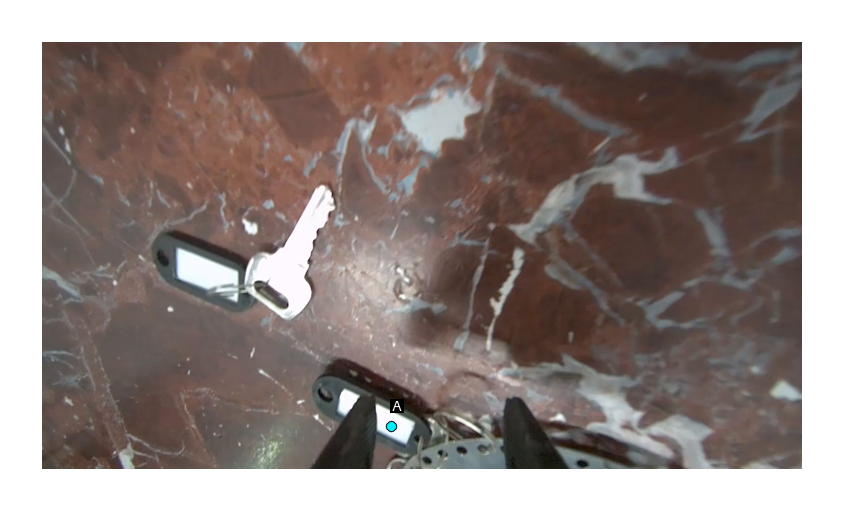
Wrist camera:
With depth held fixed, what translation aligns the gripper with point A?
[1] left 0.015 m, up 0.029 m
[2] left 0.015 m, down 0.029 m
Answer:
2
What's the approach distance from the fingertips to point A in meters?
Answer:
0.015 m
